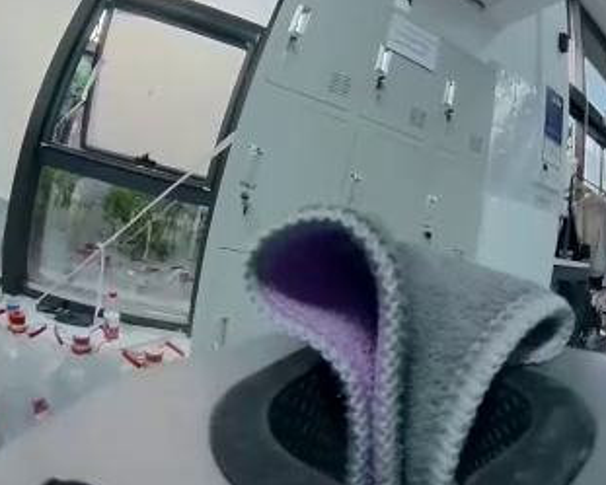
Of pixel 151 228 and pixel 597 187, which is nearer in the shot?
pixel 151 228

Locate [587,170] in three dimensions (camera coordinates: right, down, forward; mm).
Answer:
(3348, -715, 2378)

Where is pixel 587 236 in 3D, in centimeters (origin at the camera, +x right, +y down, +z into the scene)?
(253.8, 8.7, 190.6)

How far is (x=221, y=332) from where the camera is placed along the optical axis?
0.803 metres

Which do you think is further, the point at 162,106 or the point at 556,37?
the point at 556,37

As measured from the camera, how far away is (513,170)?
1.054m

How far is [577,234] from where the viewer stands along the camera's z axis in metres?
1.876

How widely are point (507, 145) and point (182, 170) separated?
162.7 cm

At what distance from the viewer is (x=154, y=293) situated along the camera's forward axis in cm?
175.7

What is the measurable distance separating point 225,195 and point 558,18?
10.982ft

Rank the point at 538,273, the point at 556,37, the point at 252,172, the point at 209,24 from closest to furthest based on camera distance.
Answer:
the point at 252,172
the point at 538,273
the point at 209,24
the point at 556,37

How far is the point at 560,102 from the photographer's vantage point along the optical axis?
1684 mm

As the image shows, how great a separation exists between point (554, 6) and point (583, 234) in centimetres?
233.5

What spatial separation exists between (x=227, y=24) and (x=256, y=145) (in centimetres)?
100.8

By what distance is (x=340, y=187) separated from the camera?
32.45 inches

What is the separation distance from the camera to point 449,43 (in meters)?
0.833

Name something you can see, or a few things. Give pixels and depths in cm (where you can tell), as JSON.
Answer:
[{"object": "cloth", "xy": [429, 363]}, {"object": "lockers", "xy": [343, 147], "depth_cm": 80.7}]

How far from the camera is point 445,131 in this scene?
0.888 meters
